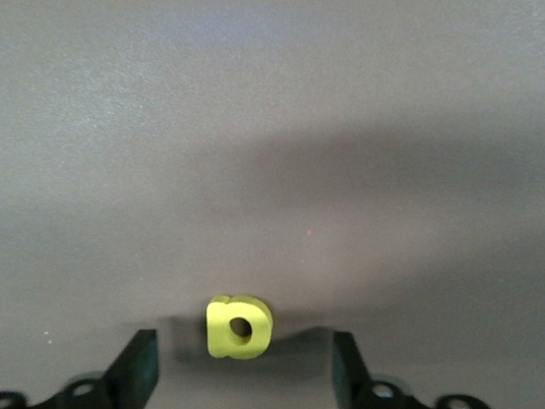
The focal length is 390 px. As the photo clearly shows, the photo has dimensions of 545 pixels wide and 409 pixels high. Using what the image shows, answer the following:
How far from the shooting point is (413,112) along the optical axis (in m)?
0.140

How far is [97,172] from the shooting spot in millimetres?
153

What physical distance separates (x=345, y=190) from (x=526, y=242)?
7.1 centimetres

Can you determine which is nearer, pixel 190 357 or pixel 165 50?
pixel 165 50

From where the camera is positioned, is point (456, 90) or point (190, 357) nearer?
point (456, 90)

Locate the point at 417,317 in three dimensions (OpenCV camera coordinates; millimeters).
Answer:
(57, 45, 155)

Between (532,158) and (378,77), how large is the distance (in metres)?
0.063

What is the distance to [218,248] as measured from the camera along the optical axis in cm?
15.5

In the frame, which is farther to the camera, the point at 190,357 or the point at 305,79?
the point at 190,357

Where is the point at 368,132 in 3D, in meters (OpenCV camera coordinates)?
(0.035, -0.026, 0.143)

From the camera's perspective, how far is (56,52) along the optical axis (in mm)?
146

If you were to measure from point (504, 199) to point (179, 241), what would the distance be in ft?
0.407

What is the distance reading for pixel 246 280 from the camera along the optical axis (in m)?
0.157

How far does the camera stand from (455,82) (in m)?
0.137

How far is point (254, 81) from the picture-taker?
142 mm

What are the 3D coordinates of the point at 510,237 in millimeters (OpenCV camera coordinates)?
(89, 12, 146)

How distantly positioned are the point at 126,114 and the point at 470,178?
13.0 centimetres

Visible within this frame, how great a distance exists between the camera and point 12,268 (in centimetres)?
16.3

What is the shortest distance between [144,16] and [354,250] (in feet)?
0.380

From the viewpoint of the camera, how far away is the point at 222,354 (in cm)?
15.5
